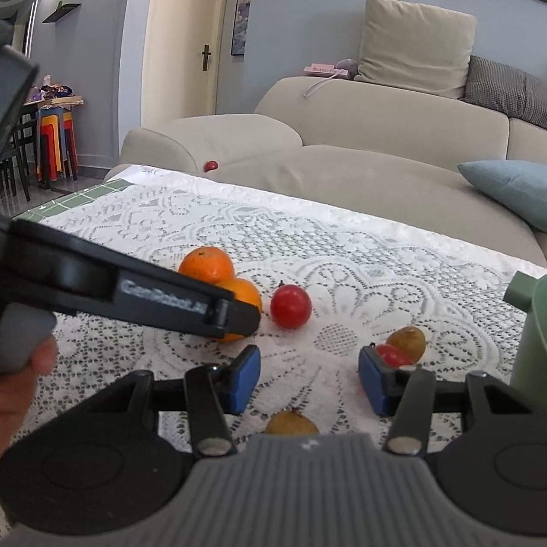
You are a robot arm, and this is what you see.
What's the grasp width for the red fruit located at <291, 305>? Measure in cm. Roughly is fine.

Somewhere near 3 cm.

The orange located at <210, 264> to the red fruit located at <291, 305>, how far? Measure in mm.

roughly 68 mm

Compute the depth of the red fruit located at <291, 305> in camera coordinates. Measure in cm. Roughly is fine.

I'd estimate 22 cm.

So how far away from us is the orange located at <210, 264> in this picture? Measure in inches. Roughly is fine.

It's roughly 9 in from the lens.

